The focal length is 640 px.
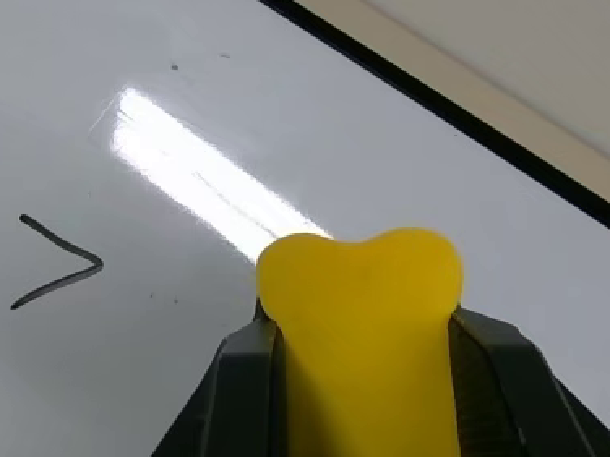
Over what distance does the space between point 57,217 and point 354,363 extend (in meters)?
0.103

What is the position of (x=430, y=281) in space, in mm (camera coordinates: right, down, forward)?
(20, 8, 101)

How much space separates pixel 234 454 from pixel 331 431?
2.7 centimetres

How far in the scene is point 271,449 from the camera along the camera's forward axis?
0.067 meters

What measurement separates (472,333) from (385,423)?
18mm

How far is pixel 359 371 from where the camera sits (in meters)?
0.092

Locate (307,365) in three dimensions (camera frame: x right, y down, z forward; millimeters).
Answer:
(0, 20, 92)

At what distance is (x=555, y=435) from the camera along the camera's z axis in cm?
6.6

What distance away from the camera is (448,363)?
9.4cm

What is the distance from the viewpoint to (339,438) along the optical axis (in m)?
0.088

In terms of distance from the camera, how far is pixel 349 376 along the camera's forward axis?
0.300 ft

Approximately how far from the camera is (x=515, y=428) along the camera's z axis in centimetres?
6.7

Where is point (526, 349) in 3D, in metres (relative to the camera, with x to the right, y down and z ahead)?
(0.028, 0.015, 0.080)

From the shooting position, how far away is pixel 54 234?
0.163 meters

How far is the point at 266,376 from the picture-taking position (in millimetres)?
75
